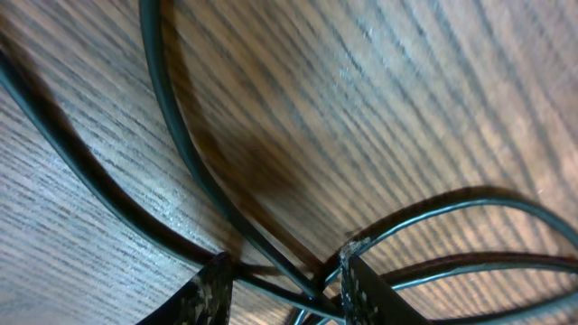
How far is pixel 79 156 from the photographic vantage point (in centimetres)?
7.8

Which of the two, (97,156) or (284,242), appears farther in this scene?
(284,242)

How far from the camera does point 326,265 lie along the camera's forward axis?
0.346 feet

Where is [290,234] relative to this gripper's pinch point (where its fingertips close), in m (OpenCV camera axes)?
(0.001, -0.010, 0.002)

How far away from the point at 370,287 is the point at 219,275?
39mm

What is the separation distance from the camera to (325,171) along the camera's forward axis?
0.089 meters

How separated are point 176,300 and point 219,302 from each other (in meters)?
0.020

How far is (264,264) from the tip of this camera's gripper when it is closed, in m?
0.010

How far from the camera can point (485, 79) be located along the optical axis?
0.083m

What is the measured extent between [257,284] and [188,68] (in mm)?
75

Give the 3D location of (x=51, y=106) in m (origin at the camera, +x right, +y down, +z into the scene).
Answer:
(-0.059, -0.014, 0.072)

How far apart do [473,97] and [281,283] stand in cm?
8.7

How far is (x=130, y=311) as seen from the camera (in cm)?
10.3

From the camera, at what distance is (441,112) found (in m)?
0.086

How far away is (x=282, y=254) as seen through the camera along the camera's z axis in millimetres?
101

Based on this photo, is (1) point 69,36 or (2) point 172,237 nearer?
(1) point 69,36

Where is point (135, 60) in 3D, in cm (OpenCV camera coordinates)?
(-3.7, -2.5, 7.0)

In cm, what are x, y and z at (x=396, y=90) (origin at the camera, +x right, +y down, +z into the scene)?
(2.9, -2.0, 8.1)

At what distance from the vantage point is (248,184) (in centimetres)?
8.8

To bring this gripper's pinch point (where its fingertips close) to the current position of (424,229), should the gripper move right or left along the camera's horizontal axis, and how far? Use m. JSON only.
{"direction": "right", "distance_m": 0.049}

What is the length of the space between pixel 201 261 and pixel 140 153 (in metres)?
0.041

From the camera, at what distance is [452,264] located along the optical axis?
0.113 m

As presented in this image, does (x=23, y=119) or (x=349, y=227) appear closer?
(x=23, y=119)

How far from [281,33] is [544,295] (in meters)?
0.159

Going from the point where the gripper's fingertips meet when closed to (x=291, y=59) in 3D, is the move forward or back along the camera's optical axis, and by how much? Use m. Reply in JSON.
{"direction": "back", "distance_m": 0.021}
